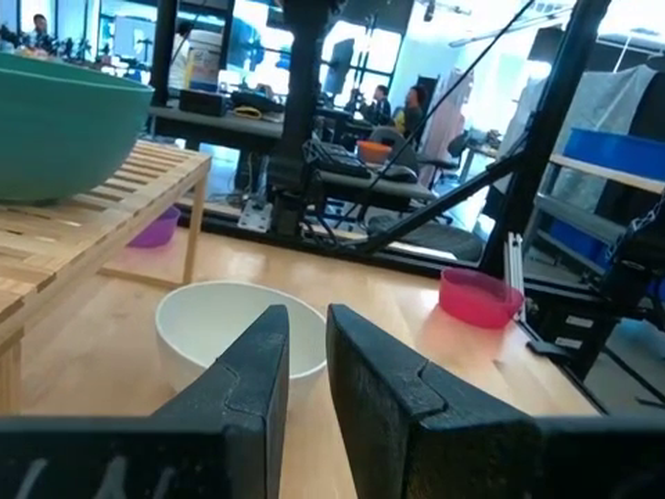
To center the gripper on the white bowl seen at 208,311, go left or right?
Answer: My answer: left.
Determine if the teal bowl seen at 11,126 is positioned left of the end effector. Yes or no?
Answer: yes
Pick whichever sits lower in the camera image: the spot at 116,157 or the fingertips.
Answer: In the camera image, the fingertips appear lower than the spot at 116,157.
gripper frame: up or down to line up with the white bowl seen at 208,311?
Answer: Move the gripper down.
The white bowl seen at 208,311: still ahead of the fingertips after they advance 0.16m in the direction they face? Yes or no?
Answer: yes
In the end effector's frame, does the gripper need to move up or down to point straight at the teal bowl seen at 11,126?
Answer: It's up in the gripper's frame.
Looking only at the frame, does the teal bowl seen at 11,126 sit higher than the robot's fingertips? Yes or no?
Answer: Yes.
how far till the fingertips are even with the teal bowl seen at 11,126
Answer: 112mm.
